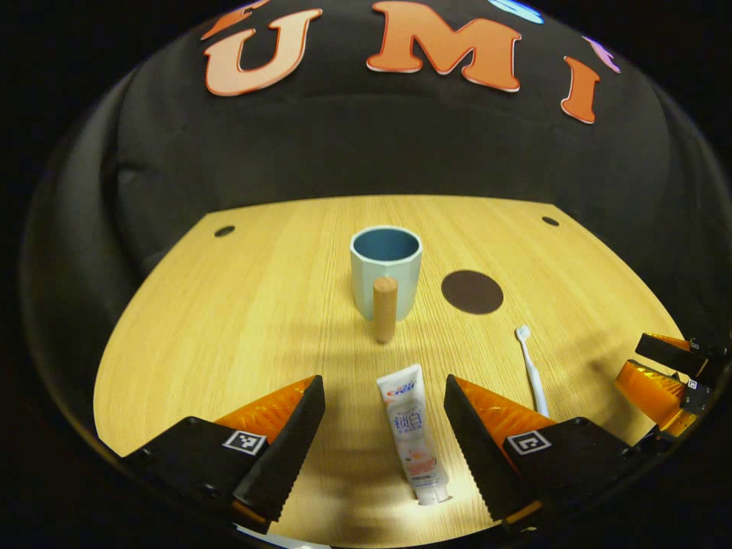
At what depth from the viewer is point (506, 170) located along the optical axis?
1.747 feet

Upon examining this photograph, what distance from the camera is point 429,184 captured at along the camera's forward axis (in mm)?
595

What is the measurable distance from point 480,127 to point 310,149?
1.416 ft

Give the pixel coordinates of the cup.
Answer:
(385, 264)

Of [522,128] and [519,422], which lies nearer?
[519,422]

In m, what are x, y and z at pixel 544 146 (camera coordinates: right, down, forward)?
(0.466, -0.396, 0.433)

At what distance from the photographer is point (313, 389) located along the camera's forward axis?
120 millimetres

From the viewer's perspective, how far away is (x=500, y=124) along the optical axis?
17.38 inches

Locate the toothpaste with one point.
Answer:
[411,434]

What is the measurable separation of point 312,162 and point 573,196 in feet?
2.46

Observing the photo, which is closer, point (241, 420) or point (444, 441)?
point (241, 420)

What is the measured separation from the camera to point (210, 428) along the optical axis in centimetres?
6.4

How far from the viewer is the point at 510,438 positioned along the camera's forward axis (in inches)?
2.39

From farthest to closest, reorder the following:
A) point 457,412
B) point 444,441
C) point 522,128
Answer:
point 522,128, point 444,441, point 457,412

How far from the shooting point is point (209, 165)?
0.48m

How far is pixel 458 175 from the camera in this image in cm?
57.2

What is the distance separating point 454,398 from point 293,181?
24.46 inches

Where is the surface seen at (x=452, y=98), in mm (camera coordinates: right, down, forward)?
(192, -476, 406)

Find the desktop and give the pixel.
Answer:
(240, 305)

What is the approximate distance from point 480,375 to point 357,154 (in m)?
0.57
